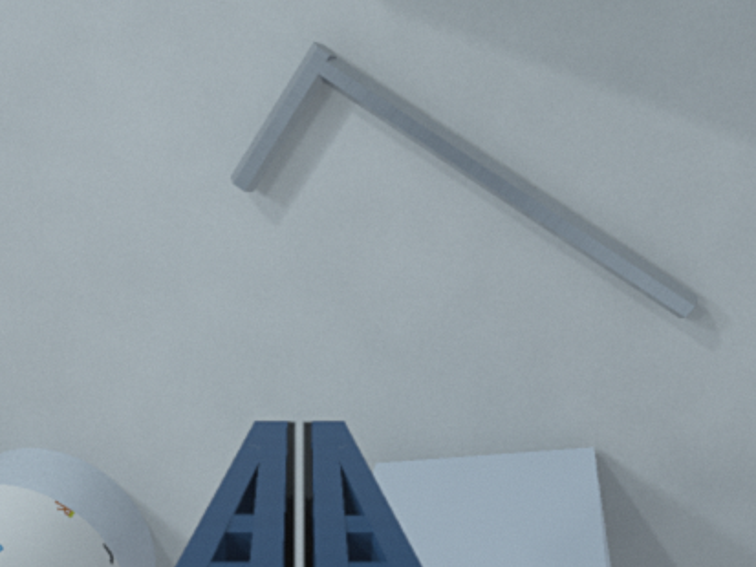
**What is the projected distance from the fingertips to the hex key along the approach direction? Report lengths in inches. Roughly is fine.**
3 in

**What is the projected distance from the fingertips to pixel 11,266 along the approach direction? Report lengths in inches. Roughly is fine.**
4 in

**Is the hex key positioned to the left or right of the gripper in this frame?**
right

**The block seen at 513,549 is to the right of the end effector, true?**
yes

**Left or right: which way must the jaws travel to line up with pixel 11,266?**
left

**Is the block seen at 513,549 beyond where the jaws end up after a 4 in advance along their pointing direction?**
no

